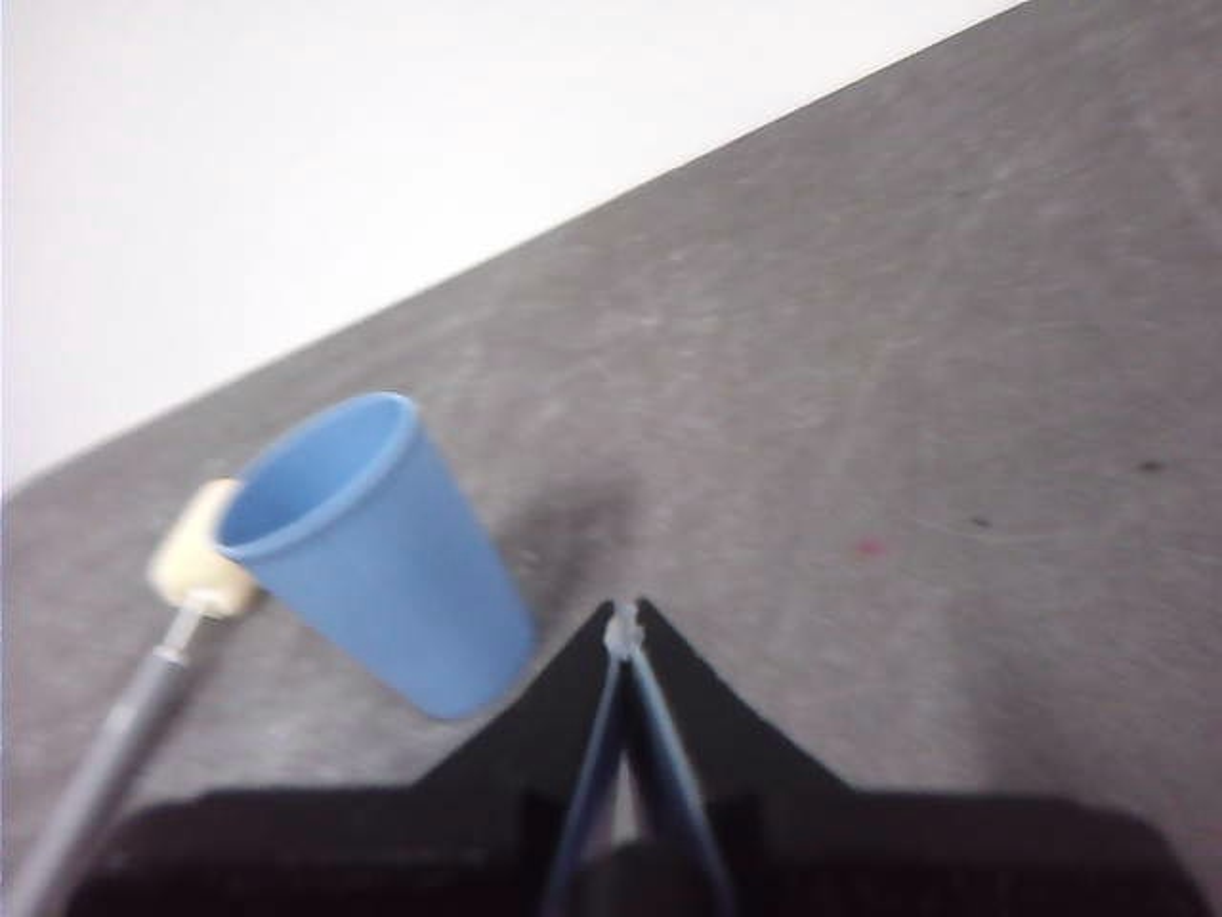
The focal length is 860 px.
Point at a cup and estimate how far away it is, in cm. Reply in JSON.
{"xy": [350, 520], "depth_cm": 26.9}
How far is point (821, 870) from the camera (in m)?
0.053
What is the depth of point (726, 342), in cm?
45.3
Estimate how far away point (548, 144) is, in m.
0.715
